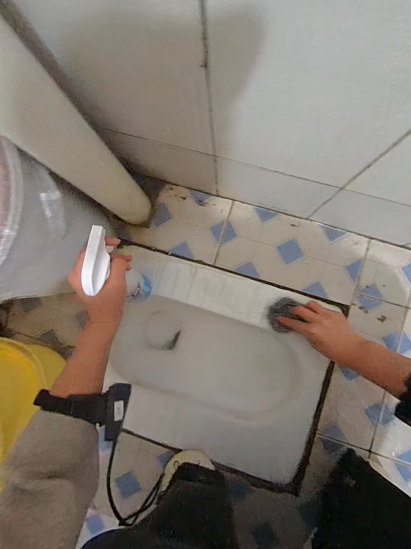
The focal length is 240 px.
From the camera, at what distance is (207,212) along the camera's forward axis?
54.1 cm

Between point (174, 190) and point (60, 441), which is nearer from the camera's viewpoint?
point (60, 441)

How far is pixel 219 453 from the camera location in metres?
0.521

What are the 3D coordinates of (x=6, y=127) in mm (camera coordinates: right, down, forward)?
(-197, -145, 238)

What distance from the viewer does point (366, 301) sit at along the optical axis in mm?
502

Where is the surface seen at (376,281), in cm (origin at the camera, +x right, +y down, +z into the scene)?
(35.5, 1.4, 50.3)

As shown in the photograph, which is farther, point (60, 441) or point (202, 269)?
point (202, 269)

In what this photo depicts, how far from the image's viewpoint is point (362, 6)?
185mm

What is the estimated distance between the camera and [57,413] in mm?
301

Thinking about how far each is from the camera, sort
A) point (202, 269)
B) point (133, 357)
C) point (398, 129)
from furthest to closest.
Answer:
point (133, 357)
point (202, 269)
point (398, 129)

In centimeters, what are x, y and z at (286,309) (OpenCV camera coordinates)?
(16.4, 7.1, 49.0)

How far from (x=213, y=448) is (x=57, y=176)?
1.942ft

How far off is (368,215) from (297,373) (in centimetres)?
36.9

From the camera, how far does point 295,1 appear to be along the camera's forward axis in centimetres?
19.4

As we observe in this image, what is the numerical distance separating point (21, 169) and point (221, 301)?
0.404 metres

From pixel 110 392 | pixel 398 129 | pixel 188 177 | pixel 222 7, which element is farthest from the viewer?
pixel 188 177

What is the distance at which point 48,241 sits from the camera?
310mm

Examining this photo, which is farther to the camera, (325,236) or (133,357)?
(133,357)

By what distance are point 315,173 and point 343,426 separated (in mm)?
483

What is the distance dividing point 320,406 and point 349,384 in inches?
2.87

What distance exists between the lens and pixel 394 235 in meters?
0.511

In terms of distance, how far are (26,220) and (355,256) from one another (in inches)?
22.38

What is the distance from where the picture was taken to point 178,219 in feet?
1.797
